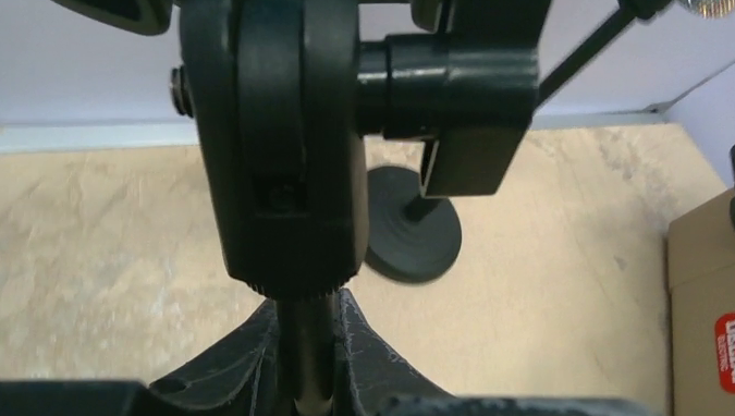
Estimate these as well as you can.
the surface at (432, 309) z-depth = 37.7 cm
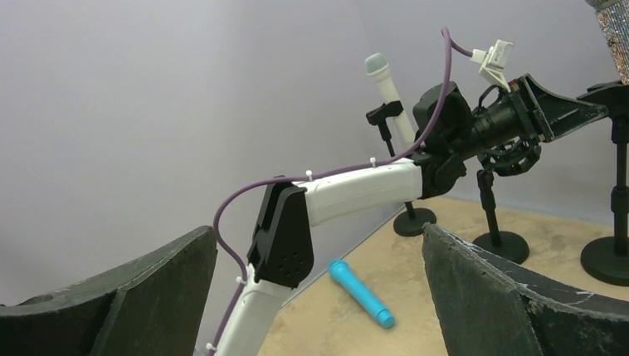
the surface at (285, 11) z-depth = 83.2 cm
